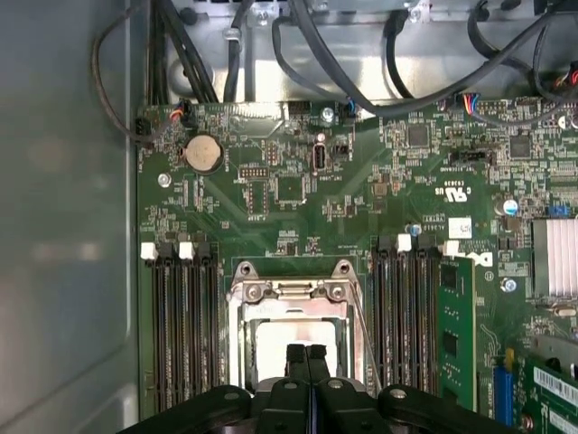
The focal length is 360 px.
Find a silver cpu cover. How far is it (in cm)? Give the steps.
Pixel: (280, 312)
Edge pixels: (228, 325), (361, 323)
Apparent span = √((361 - 228)² + (325 - 323)²) = 133 px
True span ≈ 7.4 cm
Depth = focal length · true span / apparent span = 360 · 7.4 / 133 = 20.0 cm
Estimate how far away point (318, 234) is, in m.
0.204
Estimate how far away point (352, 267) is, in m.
0.202
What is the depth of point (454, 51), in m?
0.219
